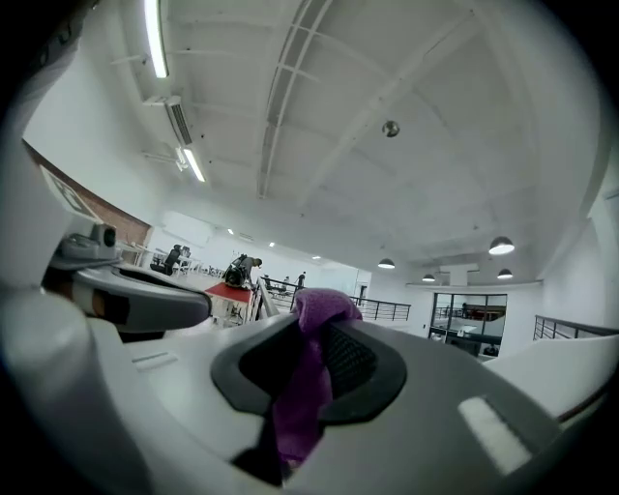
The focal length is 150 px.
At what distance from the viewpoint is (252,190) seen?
3.94 m

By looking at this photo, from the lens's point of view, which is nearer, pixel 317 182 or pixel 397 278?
pixel 317 182

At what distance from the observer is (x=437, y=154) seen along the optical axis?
1775mm

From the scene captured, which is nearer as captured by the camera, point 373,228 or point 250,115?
point 250,115

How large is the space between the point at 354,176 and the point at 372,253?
11.441 feet

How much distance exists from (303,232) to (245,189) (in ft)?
7.30

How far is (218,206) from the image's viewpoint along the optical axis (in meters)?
4.00

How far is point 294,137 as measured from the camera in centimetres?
225.0

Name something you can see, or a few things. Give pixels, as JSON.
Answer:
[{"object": "cloth", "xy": [305, 388]}]

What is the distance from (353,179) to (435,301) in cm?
670.0

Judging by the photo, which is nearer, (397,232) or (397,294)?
(397,232)

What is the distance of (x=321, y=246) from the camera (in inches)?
191.89

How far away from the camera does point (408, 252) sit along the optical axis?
545.4cm

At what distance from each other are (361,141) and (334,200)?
6.282 feet

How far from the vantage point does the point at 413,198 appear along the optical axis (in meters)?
2.95

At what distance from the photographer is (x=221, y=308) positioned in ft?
5.61

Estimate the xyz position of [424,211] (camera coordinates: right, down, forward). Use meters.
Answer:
(2.826, -0.845, 3.156)

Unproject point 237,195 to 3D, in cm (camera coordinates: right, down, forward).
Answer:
(-240.8, -153.0, 415.2)
